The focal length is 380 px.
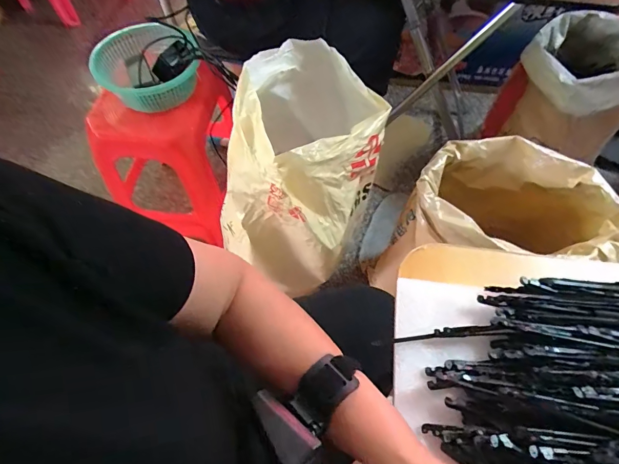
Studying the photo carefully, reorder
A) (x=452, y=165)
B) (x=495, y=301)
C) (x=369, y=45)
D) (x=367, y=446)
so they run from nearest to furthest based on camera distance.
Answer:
(x=367, y=446) → (x=495, y=301) → (x=452, y=165) → (x=369, y=45)

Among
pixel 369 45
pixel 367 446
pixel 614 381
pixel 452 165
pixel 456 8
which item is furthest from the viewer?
pixel 456 8

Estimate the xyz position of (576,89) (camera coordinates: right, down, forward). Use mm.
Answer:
(654, -348, 924)

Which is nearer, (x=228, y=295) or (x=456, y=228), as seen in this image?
(x=228, y=295)

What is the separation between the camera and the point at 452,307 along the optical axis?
14.92 inches

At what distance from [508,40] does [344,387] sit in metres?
1.531

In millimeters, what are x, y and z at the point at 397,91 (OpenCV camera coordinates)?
(379, -606, 1626)

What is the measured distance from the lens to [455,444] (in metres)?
0.314

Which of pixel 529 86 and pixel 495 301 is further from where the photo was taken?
pixel 529 86

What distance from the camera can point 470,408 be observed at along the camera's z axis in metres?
0.323

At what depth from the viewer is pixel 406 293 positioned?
15.29 inches

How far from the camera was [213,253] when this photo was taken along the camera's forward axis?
35.6cm

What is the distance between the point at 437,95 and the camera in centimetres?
160.5

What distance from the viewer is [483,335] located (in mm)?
358

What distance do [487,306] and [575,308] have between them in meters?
0.082

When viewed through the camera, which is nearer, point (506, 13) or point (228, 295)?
point (228, 295)

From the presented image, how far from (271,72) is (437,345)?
0.638 m

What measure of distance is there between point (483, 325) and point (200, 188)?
2.726ft

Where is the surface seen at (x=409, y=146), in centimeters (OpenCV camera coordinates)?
(37.8, -32.4, 142.3)

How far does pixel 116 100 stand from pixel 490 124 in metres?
1.120

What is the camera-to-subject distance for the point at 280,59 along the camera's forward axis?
0.786 m

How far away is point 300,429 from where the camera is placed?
0.283 meters

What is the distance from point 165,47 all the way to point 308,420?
36.34 inches
